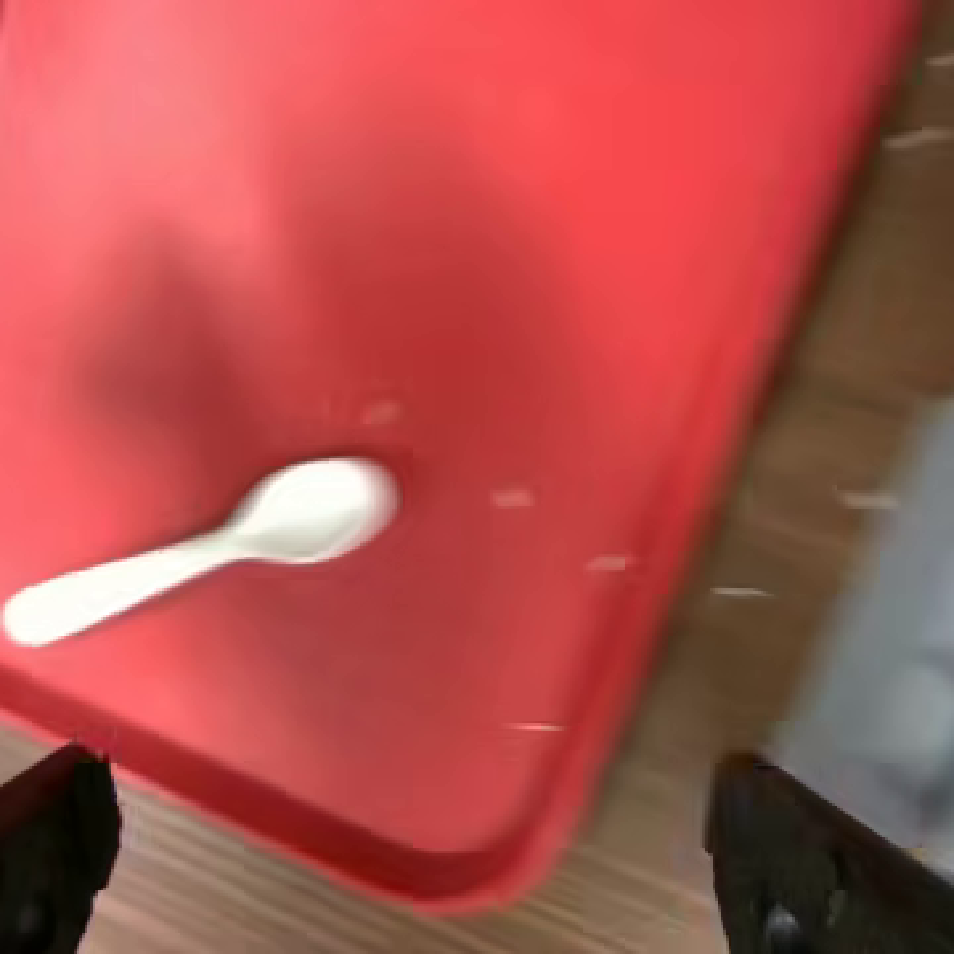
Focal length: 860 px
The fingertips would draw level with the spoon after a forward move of 18.9 cm.
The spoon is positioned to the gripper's left.
